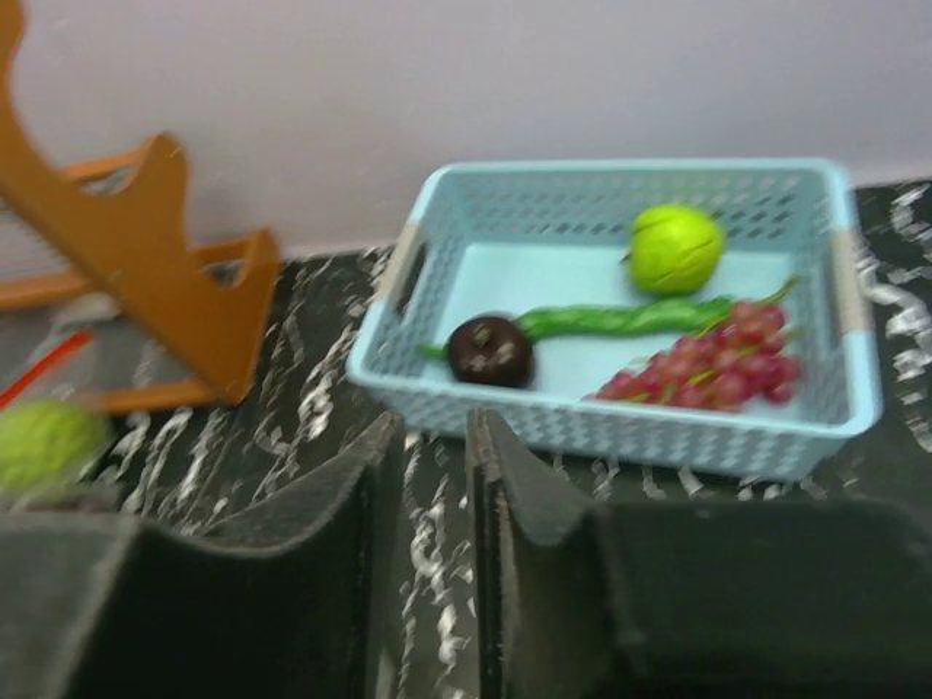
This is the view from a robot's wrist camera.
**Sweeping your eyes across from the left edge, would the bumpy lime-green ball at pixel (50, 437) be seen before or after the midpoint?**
before

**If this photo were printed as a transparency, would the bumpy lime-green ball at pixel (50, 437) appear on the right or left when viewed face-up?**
left

